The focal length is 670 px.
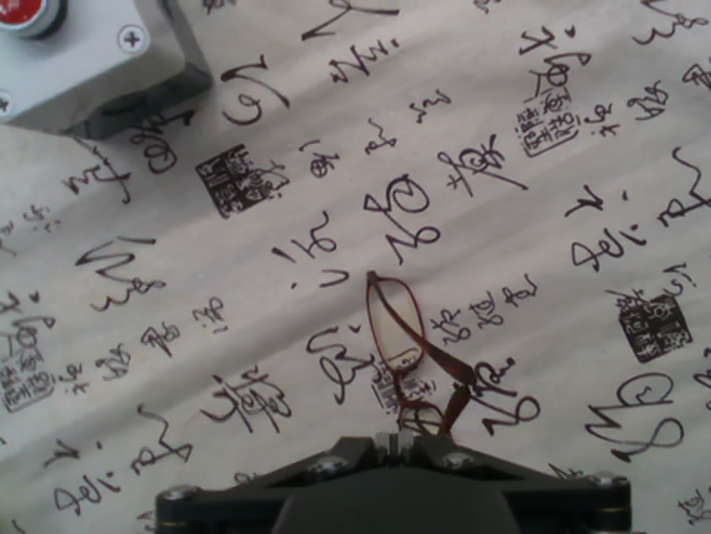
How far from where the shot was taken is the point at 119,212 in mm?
357

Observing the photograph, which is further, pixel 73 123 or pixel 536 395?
pixel 536 395

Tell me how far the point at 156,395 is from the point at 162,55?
177 mm

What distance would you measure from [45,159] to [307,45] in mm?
147

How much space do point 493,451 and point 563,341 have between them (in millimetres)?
69

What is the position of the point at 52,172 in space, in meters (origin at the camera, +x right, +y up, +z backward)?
(-0.155, 0.048, -0.358)

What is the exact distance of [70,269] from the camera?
1.192 feet

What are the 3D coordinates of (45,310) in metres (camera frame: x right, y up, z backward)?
(-0.162, -0.023, -0.367)

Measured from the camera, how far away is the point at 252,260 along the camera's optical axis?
354mm

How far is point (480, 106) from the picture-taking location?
1.099 ft

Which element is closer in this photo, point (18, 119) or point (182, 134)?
point (18, 119)

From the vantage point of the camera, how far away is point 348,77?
0.338 meters

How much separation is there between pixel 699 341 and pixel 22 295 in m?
0.353

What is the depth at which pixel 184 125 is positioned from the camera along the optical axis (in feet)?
1.147

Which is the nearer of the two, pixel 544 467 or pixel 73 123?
pixel 73 123

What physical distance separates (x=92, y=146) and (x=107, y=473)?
173mm

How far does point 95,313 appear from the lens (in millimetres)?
364

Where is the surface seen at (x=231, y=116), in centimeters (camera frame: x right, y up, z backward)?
(-6.3, 7.7, -34.7)

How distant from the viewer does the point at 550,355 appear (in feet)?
1.124

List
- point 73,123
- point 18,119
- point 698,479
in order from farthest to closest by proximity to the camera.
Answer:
1. point 698,479
2. point 73,123
3. point 18,119

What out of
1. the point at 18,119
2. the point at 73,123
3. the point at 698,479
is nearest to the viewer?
the point at 18,119

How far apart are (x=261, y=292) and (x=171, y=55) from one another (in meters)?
0.125

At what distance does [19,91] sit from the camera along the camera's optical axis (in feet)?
0.900
